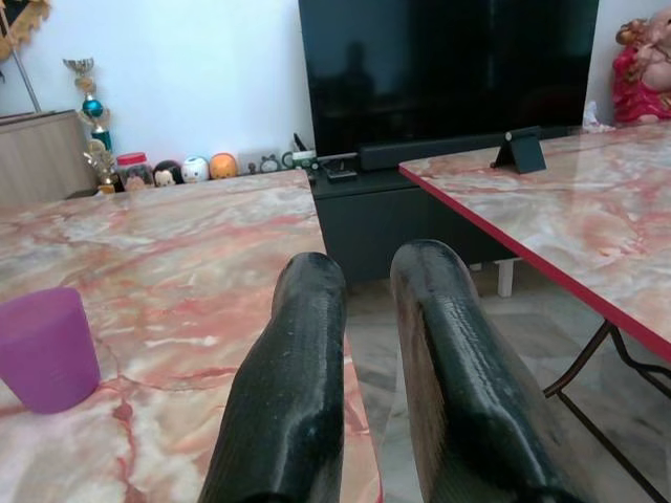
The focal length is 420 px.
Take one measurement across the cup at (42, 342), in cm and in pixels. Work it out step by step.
Actual size ≈ 9.3 cm
Edges: (30, 294), (60, 412)
Apparent size = √((60 − 30)² + (412 − 294)²) = 122 px
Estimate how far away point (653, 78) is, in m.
1.47
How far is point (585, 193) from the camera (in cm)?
62.5
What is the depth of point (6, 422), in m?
0.31
